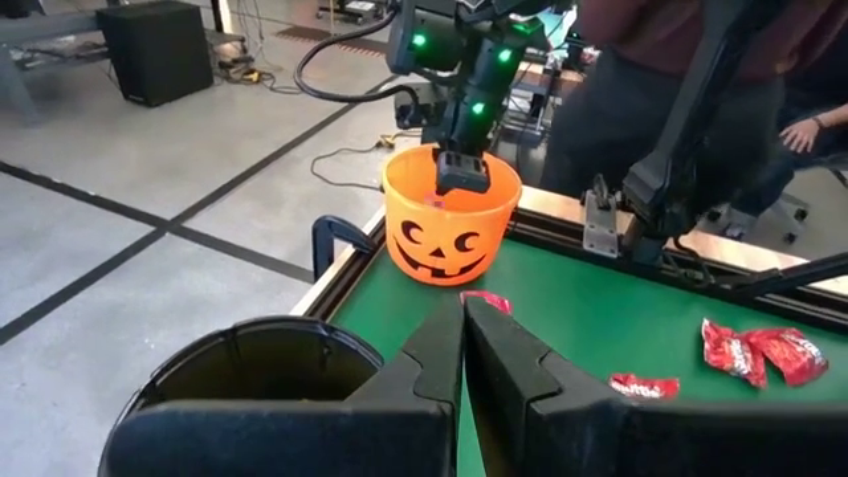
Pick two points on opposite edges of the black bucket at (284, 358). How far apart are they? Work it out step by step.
Actual size ≈ 15.0 cm
Edge pixels: (151, 376), (375, 350)
Apparent size = √((375 - 151)² + (376 - 350)²) = 226 px
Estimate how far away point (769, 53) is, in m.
0.55
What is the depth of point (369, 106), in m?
3.38
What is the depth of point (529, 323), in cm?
53.2
